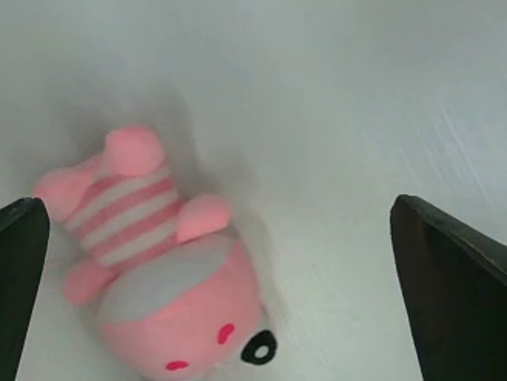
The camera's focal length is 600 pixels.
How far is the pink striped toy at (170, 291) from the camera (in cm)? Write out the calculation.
Real span ≈ 16.6 cm
Opposite edges: (94, 158), (213, 365)
Span in pixels = √((213 - 94)² + (365 - 158)²) = 239 px
Distance = focal length · real span / span in pixels = 600 · 16.6 / 239 = 41.7 cm
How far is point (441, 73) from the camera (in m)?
0.474
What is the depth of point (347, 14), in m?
0.478
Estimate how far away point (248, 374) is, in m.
0.471
